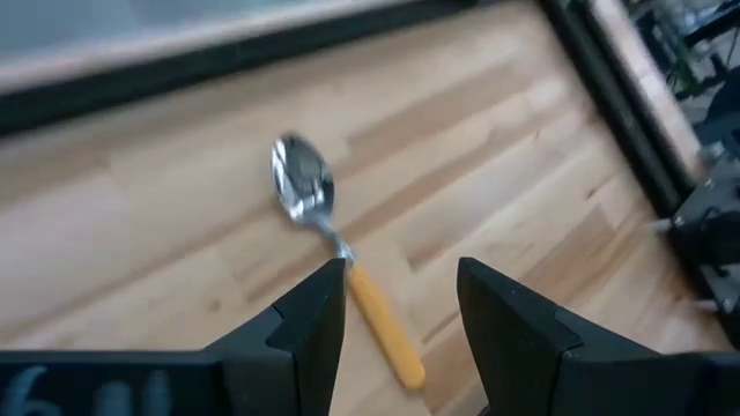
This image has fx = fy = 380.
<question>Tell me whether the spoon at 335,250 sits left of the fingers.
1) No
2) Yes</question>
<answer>2) Yes</answer>
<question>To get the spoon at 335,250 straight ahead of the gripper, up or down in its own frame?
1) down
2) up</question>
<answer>1) down</answer>
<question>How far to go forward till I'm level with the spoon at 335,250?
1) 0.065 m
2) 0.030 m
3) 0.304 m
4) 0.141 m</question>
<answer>4) 0.141 m</answer>
